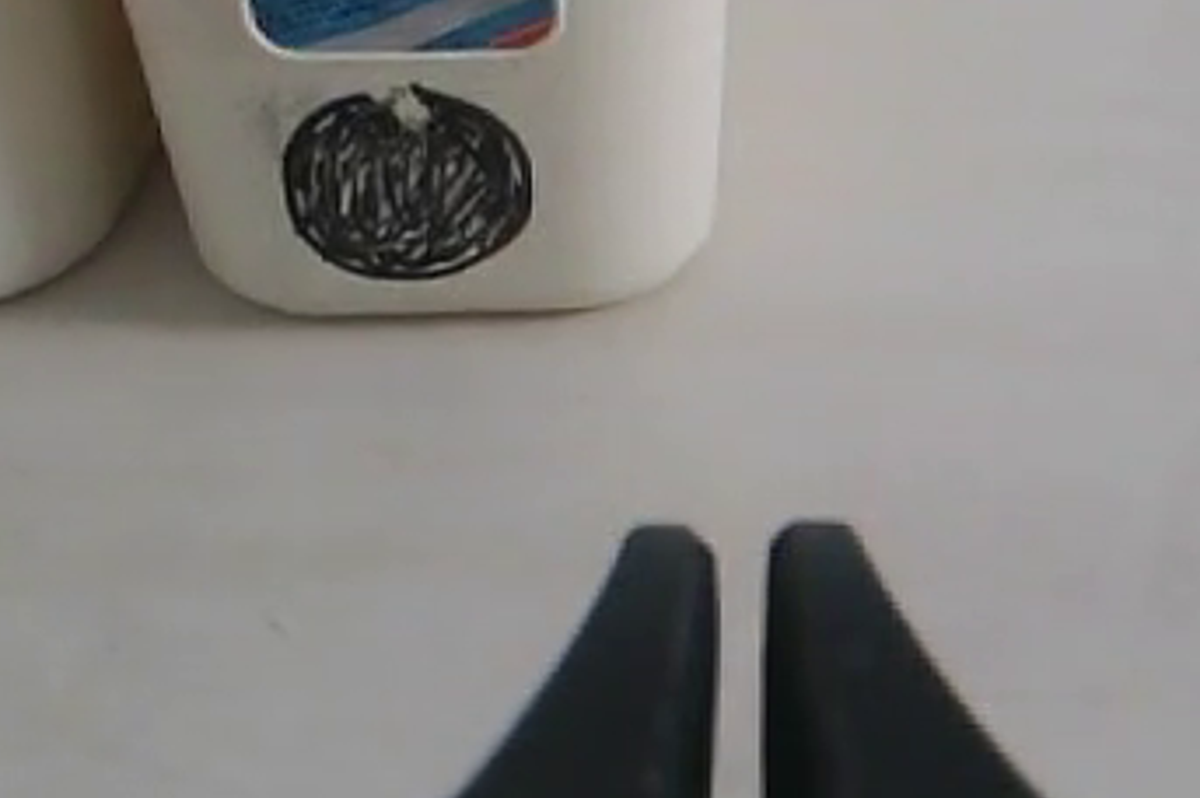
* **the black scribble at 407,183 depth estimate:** 18in
